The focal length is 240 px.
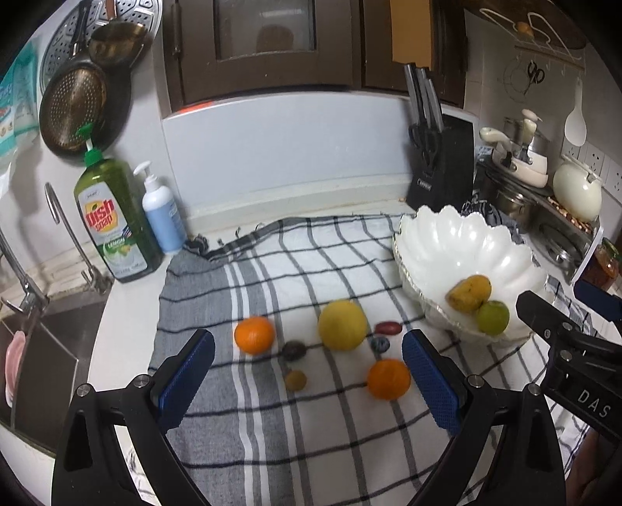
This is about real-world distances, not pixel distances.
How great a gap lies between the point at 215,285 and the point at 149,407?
0.315 meters

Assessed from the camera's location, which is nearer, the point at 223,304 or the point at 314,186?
the point at 223,304

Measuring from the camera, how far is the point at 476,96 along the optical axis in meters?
0.427

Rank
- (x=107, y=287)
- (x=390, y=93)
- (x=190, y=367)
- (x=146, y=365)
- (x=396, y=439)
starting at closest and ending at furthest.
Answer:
1. (x=190, y=367)
2. (x=396, y=439)
3. (x=146, y=365)
4. (x=107, y=287)
5. (x=390, y=93)

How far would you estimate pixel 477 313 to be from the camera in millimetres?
269

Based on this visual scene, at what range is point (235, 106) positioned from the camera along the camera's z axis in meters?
0.339

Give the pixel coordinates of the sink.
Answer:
[43, 350]

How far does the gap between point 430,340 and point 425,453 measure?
0.145 meters

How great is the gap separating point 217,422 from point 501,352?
368 mm

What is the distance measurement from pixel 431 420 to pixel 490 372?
10.9 cm

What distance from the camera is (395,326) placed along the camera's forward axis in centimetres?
27.2

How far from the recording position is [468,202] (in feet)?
1.567

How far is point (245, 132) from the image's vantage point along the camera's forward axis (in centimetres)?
37.8

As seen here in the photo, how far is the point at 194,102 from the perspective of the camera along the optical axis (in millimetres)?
351

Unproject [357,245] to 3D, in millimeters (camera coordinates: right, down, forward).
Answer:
(88, -35, 416)

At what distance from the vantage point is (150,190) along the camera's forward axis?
329mm

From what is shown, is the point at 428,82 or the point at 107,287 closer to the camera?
the point at 428,82

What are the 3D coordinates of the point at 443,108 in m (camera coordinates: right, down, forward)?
(0.334, -0.385, 0.428)

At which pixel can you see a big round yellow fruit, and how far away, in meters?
(342, 325), 0.242 meters
